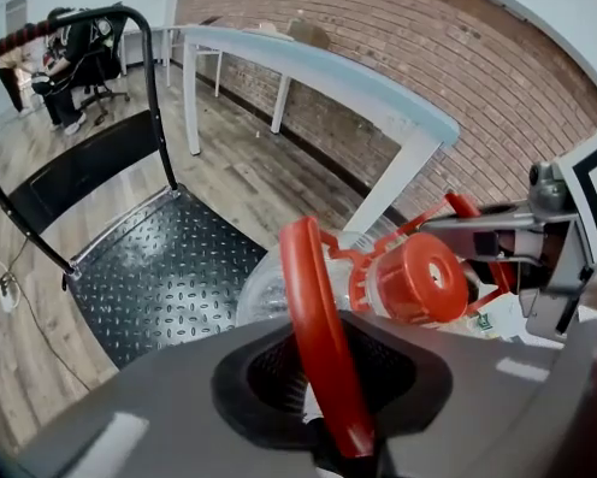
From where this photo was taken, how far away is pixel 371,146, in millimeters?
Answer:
Approximately 988 mm.
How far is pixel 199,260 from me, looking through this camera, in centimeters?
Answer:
Approximately 57.4 cm.
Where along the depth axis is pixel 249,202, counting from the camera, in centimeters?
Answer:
Approximately 96.7 cm.
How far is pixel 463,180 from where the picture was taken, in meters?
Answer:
Approximately 0.701 m.
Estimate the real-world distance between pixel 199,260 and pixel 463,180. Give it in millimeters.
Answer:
Approximately 1271 mm.
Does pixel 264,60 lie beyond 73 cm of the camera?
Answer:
No.
